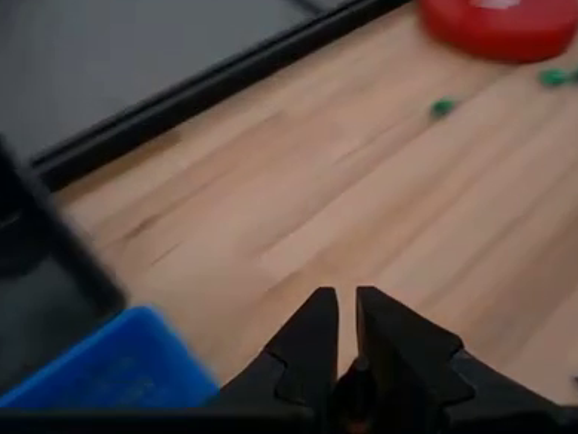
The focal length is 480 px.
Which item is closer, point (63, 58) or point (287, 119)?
point (287, 119)

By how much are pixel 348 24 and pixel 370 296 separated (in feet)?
1.298

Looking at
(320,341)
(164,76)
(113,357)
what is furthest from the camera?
(164,76)

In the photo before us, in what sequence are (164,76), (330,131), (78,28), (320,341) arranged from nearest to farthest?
1. (320,341)
2. (330,131)
3. (164,76)
4. (78,28)

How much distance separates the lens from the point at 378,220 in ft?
1.009

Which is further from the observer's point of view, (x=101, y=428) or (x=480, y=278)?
(x=480, y=278)

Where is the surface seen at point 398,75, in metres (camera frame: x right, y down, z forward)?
(0.093, -0.119, 0.404)

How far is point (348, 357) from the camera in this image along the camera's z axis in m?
0.250

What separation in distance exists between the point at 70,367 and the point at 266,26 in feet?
6.240

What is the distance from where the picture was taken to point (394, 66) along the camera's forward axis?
1.351ft

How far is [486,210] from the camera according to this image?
0.310m

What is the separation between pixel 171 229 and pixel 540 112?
29.3cm

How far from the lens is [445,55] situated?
16.50 inches

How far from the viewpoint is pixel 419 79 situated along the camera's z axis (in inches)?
15.70

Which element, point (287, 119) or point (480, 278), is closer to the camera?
point (480, 278)

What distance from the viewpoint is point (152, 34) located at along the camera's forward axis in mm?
1883

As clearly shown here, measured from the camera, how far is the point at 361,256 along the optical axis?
11.47 inches

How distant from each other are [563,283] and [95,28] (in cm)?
202.4

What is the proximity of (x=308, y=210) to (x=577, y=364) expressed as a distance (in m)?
0.176

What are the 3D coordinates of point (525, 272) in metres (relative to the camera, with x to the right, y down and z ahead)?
(0.141, 0.033, 0.280)

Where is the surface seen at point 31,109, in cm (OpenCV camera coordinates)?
(-83.6, -35.0, 160.2)

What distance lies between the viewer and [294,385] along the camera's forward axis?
2.43 inches

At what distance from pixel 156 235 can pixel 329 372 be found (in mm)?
254
